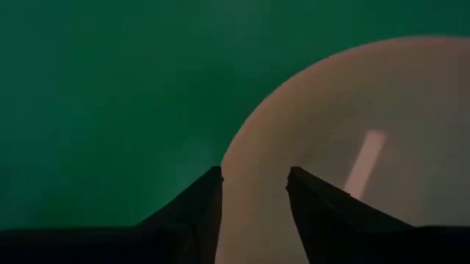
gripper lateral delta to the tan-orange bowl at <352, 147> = 64 mm to the right
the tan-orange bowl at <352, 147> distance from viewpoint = 150 mm
